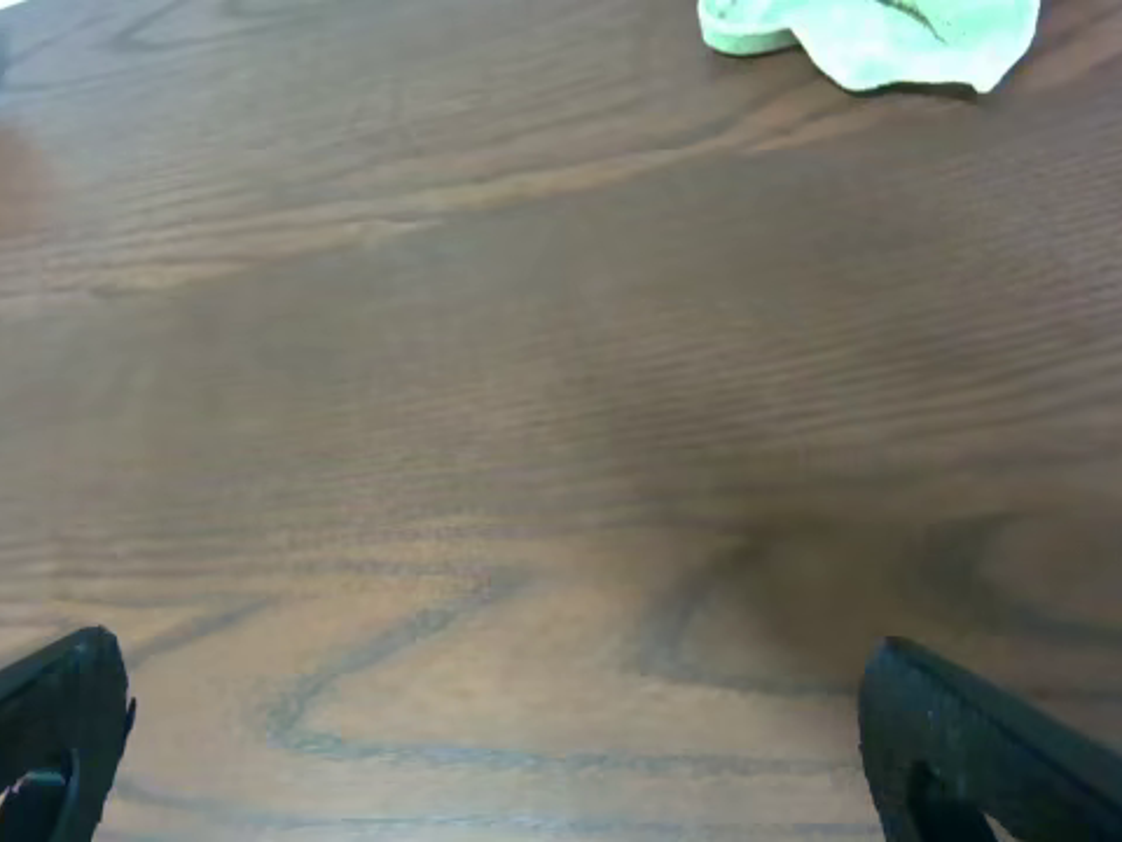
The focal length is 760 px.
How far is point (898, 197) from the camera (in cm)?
30.8
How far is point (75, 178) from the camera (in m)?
0.470
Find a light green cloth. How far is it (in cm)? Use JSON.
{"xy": [877, 43], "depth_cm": 32.3}
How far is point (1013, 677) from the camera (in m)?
0.223
